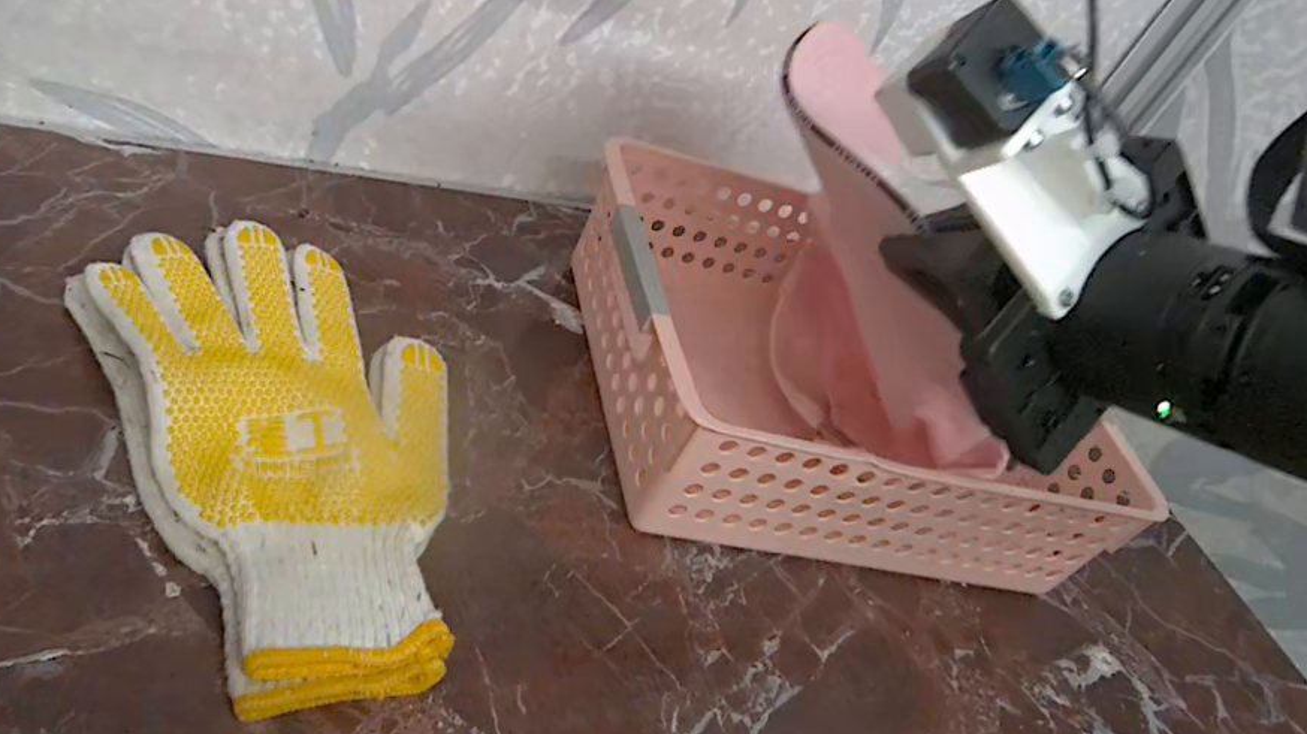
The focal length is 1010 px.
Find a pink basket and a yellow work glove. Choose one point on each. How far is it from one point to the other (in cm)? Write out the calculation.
Pink basket: at (694, 235), depth ≈ 62.4 cm
Yellow work glove: at (284, 447), depth ≈ 42.4 cm
Offset in the image plane ≈ 22.8 cm
Depth offset = 62.4 − 42.4 = 20.0 cm
Distance = √(offset in the image plane² + depth offset²) = √(22.8² + 20.0²) = 30.3 cm
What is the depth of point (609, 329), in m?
0.537
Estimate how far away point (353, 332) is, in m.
0.492
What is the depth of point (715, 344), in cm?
60.8
